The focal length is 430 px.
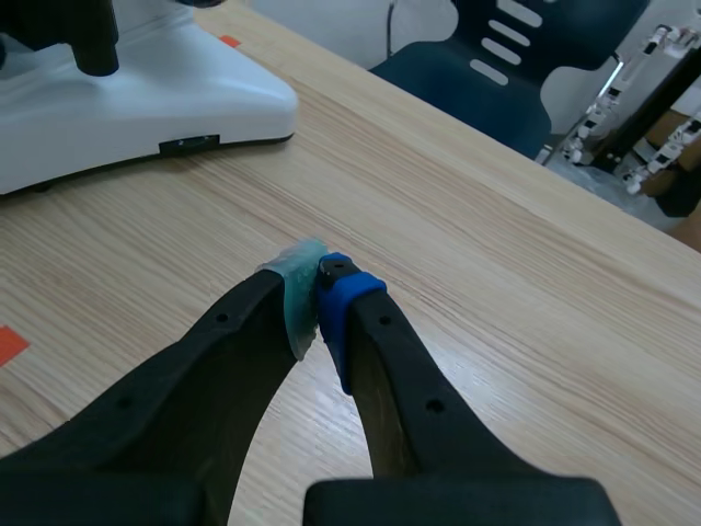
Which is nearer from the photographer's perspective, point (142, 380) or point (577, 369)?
point (142, 380)

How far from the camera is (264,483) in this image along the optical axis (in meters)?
0.22

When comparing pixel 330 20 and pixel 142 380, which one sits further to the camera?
pixel 330 20

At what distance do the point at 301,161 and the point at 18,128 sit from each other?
18.6cm

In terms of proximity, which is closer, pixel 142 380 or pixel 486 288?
pixel 142 380

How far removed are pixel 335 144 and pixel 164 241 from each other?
17.1cm

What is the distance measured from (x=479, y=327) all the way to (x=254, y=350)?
0.24 metres

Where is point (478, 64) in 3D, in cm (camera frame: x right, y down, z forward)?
(31.4, -51.2, 110.8)

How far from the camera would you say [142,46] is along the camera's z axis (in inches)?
11.18

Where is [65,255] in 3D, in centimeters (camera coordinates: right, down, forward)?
(-17.9, -0.3, 25.9)

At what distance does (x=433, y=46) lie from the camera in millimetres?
1117

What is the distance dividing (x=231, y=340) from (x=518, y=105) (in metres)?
1.15

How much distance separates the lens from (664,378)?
12.53 inches

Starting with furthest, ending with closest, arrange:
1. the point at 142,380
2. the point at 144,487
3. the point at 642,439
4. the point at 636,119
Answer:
the point at 636,119, the point at 642,439, the point at 142,380, the point at 144,487

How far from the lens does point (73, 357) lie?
227 mm

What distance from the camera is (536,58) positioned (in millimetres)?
1033

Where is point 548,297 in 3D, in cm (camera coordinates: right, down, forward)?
(14.9, 2.9, 33.5)

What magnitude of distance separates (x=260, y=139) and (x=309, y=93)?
0.10 metres

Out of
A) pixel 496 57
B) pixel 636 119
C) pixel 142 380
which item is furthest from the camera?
pixel 636 119

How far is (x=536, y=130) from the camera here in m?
1.03

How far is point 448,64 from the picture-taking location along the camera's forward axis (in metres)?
1.11

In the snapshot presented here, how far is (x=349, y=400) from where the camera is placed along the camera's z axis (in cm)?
25.1

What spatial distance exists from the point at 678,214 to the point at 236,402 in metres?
1.97
